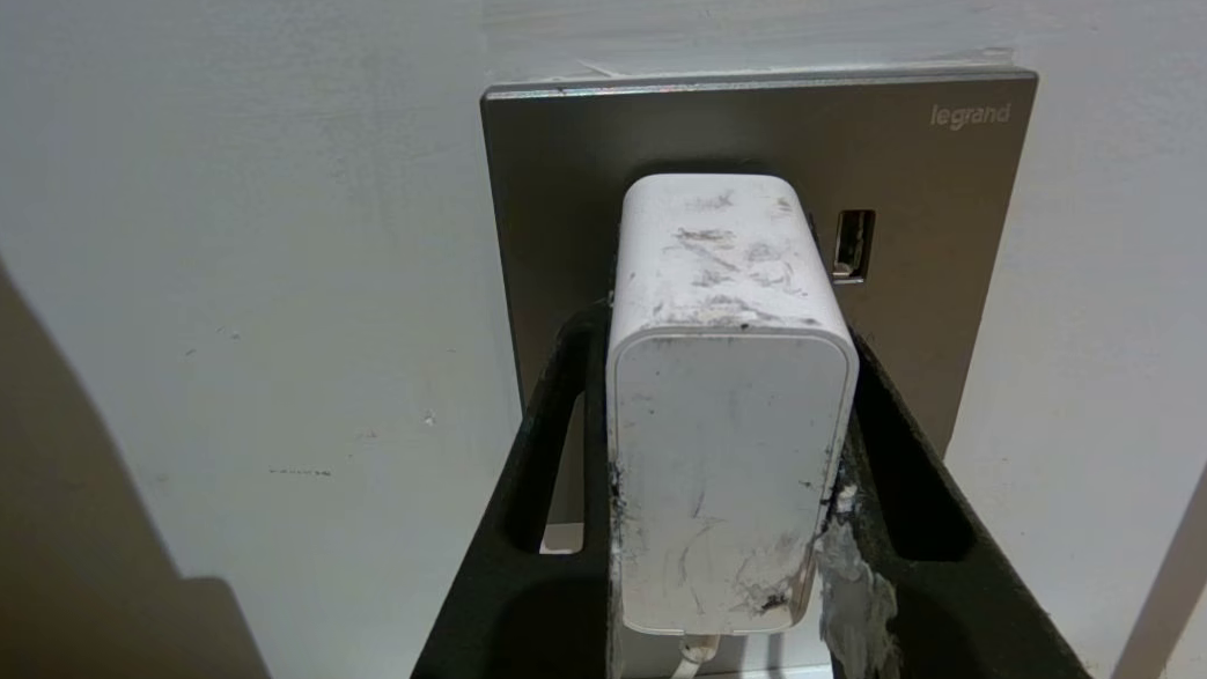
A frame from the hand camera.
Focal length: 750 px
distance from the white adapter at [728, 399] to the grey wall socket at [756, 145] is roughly 0.049 m
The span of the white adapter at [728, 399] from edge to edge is 0.031 m.
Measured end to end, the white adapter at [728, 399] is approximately 0.072 m.
